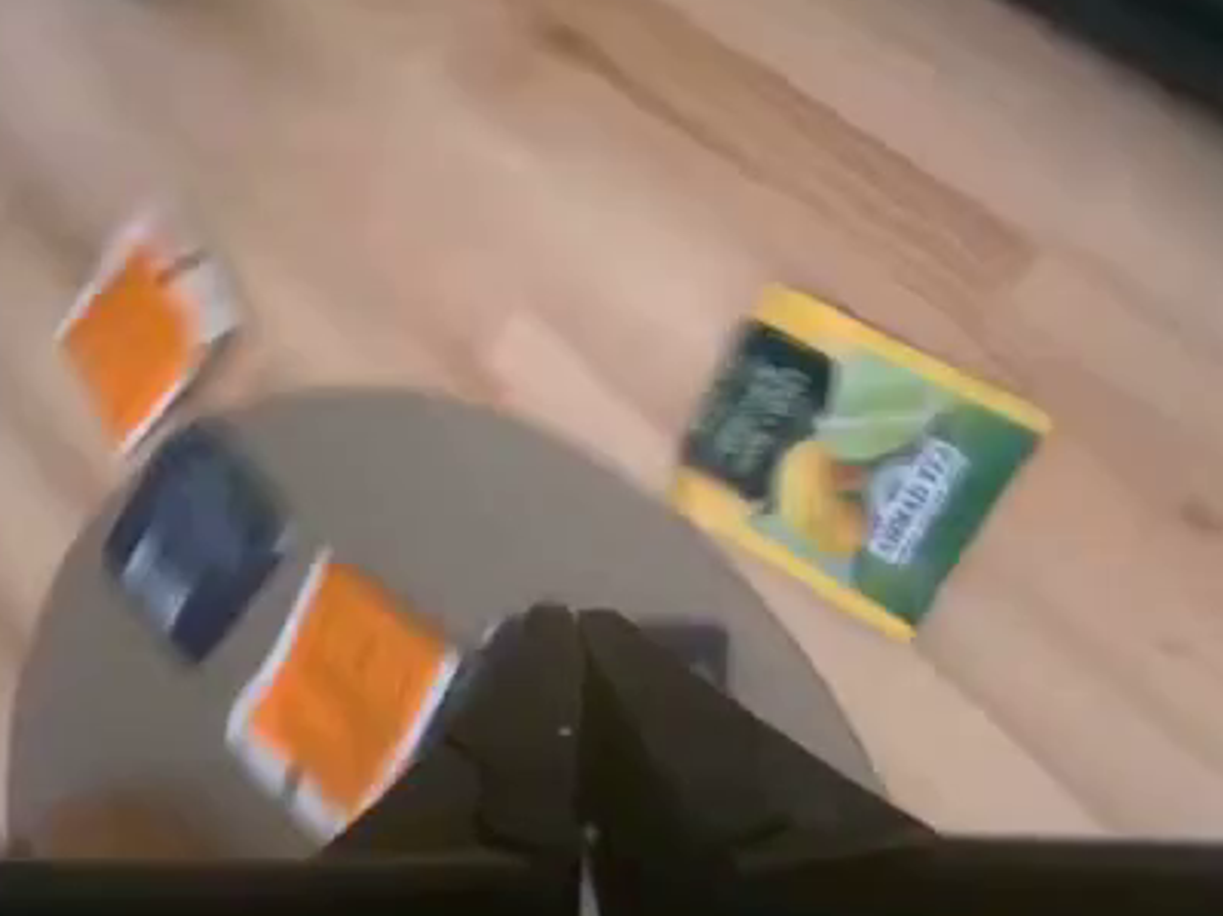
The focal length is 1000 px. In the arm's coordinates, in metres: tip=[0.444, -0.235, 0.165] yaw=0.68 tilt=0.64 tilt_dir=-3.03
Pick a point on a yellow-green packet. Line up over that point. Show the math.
Yellow-green packet: at (856, 448)
Spot straight below the gripper: (874, 539)
Gap right in the picture ≈ -0.005 m
Gap up in the picture ≈ 0.023 m
Picture right, in the arm's axes = (cos(yaw), sin(yaw)) = (cos(0.68), sin(0.68)) = (0.778, 0.629)
Picture up, in the arm's axes = (-sin(yaw), cos(yaw)) = (-0.629, 0.778)
Move = gap right * picture right + gap up * picture up = -0.005 * (0.778, 0.629) + 0.023 * (-0.629, 0.778) = (-0.018, 0.015) m
New position = tip + move = (0.444, -0.235) + (-0.018, 0.015) = (0.426, -0.220) m
Distance to move = sqrt((-0.018)^2 + 0.015^2) = 0.023 m
Lined up already (within 0.02 m)? 0.023 >= 0.02, so no
